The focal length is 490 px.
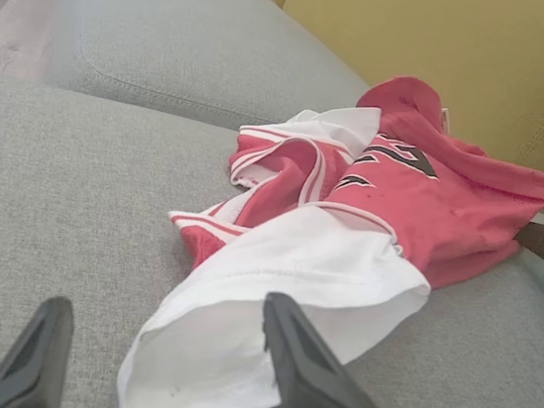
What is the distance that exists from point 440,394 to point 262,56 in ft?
1.87

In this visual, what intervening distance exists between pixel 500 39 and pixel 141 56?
51.4 cm

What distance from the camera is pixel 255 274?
0.17 meters

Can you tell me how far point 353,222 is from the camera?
0.23 metres

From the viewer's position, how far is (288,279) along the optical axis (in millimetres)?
179

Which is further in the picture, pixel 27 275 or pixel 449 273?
pixel 449 273

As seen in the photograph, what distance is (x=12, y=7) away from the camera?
1496 millimetres

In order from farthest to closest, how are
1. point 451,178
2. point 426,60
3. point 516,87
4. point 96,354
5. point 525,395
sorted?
point 426,60
point 516,87
point 451,178
point 525,395
point 96,354

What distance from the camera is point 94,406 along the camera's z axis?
0.16m

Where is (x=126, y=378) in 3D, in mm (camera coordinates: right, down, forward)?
(-45, 55, 143)

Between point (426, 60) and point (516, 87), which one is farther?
point (426, 60)

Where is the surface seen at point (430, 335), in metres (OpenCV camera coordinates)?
(0.081, 0.070, 0.275)

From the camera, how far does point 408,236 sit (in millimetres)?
273

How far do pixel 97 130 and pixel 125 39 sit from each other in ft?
1.07

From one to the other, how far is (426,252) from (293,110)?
1.322ft

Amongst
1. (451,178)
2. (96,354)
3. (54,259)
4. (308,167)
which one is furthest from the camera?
(451,178)

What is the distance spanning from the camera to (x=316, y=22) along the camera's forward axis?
1270mm

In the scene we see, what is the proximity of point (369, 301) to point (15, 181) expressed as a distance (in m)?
0.18

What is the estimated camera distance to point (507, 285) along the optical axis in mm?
363

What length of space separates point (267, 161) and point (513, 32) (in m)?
0.58

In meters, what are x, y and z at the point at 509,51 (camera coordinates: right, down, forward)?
(0.318, -0.208, 0.757)

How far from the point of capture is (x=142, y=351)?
14.5 centimetres
